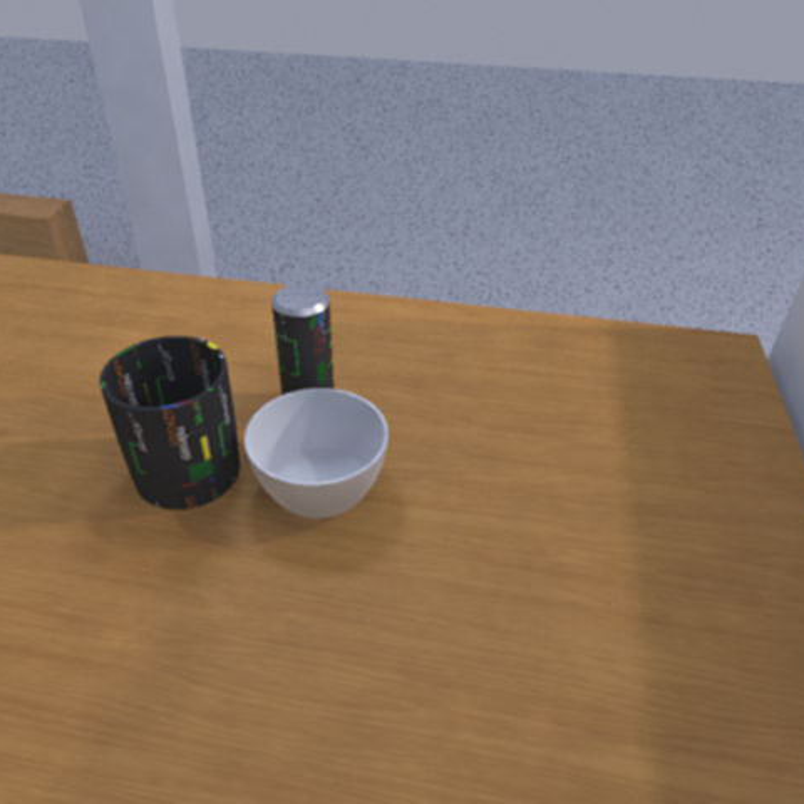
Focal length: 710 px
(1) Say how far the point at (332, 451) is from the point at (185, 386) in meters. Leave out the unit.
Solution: 0.150
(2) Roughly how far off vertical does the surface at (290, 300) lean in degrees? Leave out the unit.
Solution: 88
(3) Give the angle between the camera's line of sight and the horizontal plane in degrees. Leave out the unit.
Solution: 40
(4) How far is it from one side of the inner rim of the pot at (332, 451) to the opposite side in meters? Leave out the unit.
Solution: 0.118
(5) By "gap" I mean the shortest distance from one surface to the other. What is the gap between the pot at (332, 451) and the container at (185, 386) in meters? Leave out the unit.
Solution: 0.013
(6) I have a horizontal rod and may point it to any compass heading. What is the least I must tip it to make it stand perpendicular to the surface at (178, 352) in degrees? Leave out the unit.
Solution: 0
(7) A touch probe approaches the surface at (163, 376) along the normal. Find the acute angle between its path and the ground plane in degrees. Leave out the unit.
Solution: 1
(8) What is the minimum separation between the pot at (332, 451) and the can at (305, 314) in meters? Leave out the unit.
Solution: 0.017
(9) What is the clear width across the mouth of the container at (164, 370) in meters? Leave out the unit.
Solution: 0.094
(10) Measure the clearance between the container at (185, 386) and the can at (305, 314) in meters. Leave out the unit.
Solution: 0.061
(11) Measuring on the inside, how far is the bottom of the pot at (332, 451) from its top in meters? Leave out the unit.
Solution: 0.058
